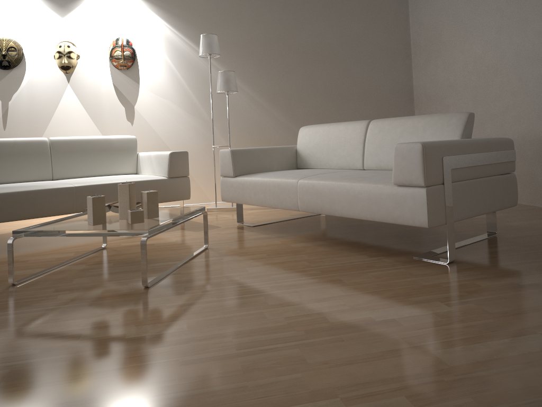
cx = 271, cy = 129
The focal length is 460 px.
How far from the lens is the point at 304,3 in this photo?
5228 millimetres

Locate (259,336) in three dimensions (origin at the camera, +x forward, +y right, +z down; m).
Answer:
(1.46, -0.04, 0.65)

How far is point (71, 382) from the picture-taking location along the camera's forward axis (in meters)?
1.22

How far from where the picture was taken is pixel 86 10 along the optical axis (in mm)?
4691

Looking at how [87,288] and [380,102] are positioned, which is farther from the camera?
[380,102]

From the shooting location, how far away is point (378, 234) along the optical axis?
9.60ft

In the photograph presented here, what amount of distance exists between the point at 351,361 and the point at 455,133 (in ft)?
5.72

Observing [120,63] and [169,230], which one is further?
[120,63]

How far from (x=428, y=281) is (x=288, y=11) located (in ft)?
12.5

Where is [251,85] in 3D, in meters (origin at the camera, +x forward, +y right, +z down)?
(5.05, -0.22, -0.47)

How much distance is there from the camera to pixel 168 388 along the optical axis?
1.17 meters

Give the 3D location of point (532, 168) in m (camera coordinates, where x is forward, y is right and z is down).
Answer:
(3.77, 2.13, 0.32)

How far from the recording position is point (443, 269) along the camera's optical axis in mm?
2096

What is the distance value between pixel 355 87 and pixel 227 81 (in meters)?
1.71

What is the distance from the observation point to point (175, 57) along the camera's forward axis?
4.88m

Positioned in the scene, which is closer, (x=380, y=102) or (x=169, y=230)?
(x=169, y=230)

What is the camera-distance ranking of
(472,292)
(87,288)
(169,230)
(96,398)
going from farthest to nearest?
(169,230)
(87,288)
(472,292)
(96,398)

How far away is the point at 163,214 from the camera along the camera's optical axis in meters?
2.50

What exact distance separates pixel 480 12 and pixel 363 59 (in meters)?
1.40

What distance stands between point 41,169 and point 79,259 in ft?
4.23

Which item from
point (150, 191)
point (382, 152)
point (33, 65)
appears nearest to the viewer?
point (150, 191)

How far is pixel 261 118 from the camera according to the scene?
506 cm

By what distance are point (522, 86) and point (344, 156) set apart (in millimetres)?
1735
